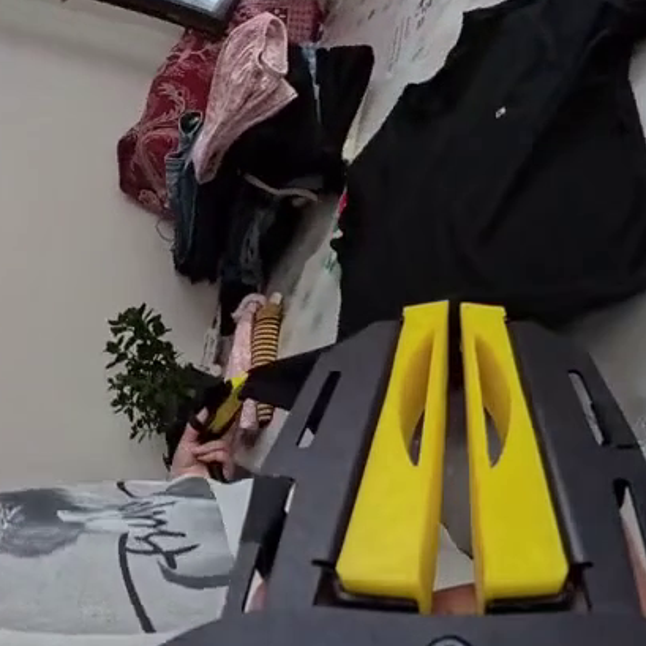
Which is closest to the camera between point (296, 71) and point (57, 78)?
Point (296, 71)
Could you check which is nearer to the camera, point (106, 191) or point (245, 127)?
Point (245, 127)
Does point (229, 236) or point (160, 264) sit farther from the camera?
Point (160, 264)
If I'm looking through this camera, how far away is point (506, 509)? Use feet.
Around 0.2 ft
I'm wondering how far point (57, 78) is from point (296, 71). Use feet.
Around 7.0 ft
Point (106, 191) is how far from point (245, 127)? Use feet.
Around 5.2 ft
